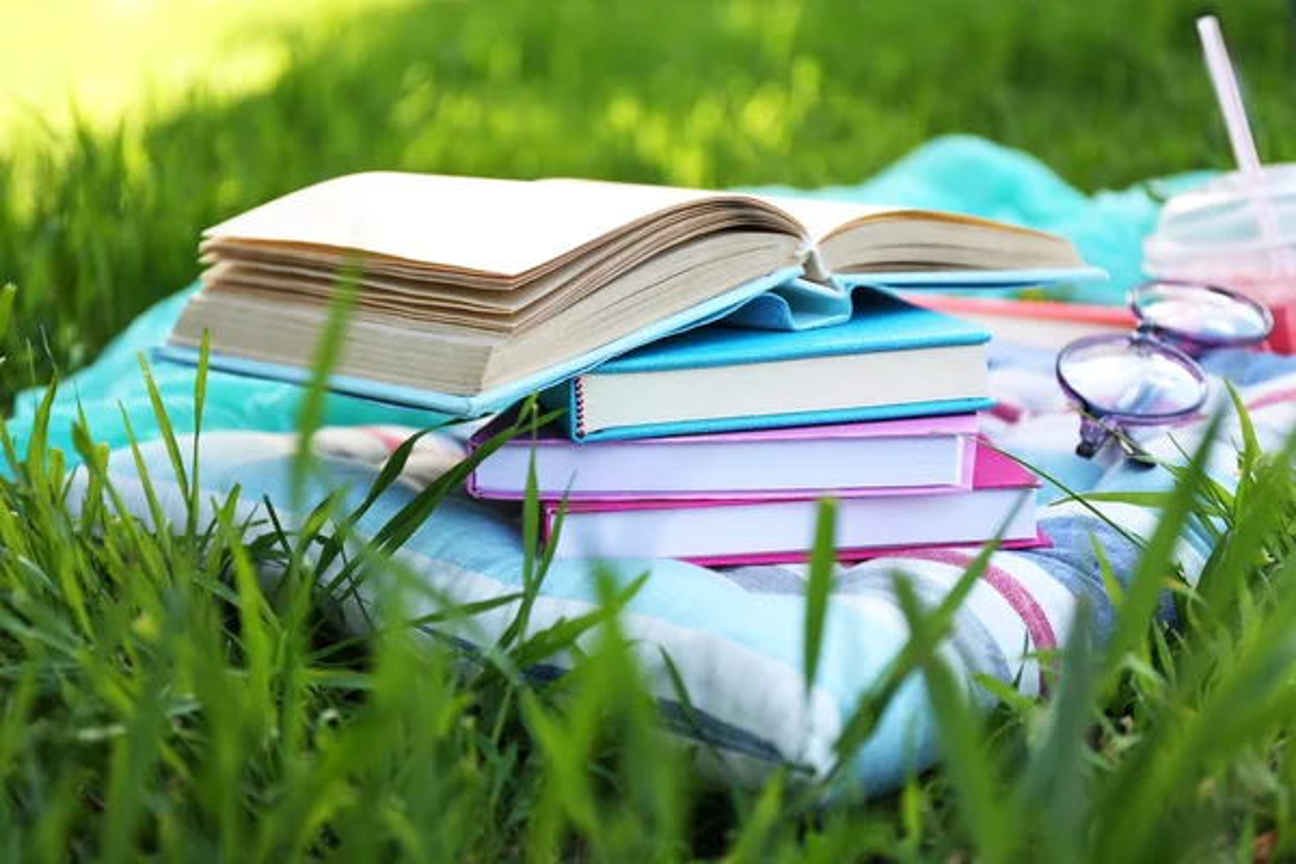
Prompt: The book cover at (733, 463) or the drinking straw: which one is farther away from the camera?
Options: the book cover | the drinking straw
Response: the drinking straw

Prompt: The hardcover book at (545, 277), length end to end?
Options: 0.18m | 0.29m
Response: 0.29m

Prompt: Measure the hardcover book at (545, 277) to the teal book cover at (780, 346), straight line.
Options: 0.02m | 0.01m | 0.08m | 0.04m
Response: 0.08m

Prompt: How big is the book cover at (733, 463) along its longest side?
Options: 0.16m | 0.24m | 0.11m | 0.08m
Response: 0.16m

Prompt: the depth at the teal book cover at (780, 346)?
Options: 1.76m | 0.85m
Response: 0.85m

